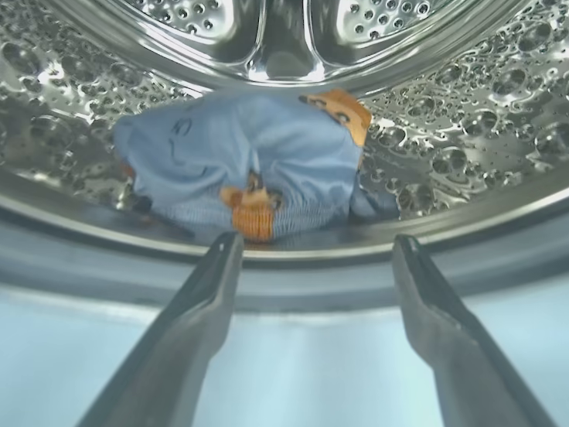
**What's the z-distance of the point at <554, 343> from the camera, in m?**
0.117

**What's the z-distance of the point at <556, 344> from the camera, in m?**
0.116

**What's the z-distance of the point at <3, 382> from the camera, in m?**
0.130

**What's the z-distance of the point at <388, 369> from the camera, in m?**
0.143

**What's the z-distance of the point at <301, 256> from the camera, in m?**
0.150

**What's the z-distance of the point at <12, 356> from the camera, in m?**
0.136

